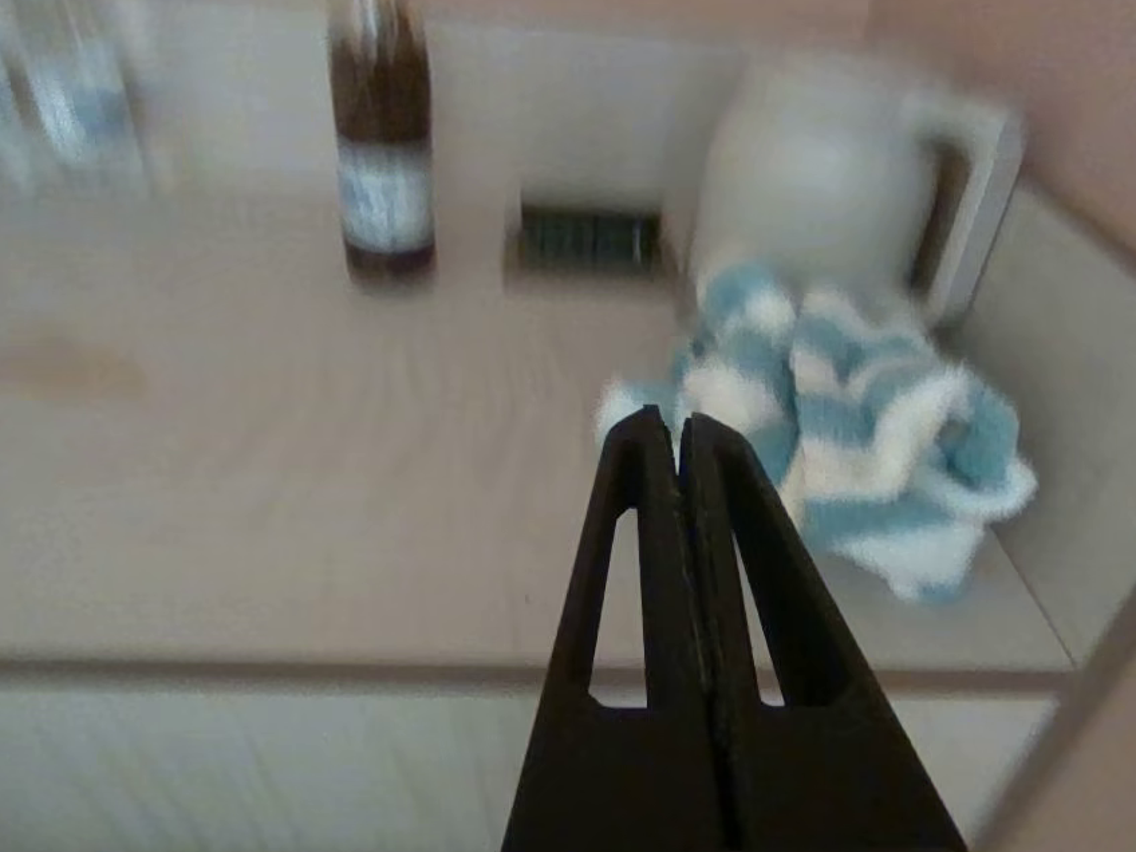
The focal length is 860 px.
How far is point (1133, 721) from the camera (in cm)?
37.9
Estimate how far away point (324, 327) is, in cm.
55.9
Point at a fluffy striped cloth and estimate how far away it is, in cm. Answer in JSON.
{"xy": [875, 426], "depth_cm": 36.2}
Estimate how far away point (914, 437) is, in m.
0.339
